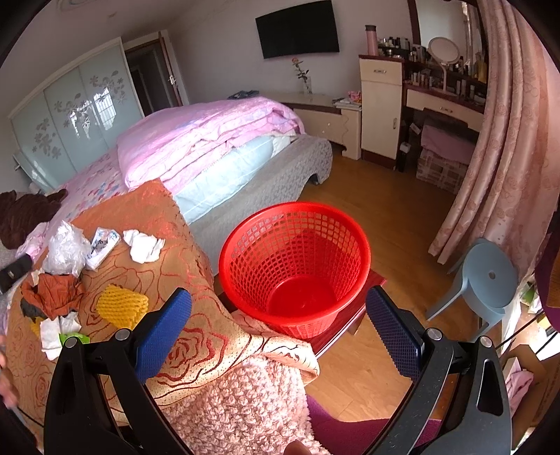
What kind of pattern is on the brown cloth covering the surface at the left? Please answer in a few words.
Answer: Dark swirling scrollwork
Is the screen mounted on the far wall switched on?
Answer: No, the screen is dark.
Guess how far the low dark-red stand at (354, 308) is from the lens. [centimetres] No need to be exact.
Answer: The camera is 39 cm from the low dark-red stand at (354, 308).
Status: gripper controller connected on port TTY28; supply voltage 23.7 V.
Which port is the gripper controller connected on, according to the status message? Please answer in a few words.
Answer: Port TTY28
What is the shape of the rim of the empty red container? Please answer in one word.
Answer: Round
Tell me if the red basket at (296, 263) is beyond 22 cm from the camera. Yes or no?
Answer: Yes
Which is at a greater distance from the camera, the spot at pixel (433, 167) or the spot at pixel (371, 334)?
Answer: The spot at pixel (433, 167) is further.
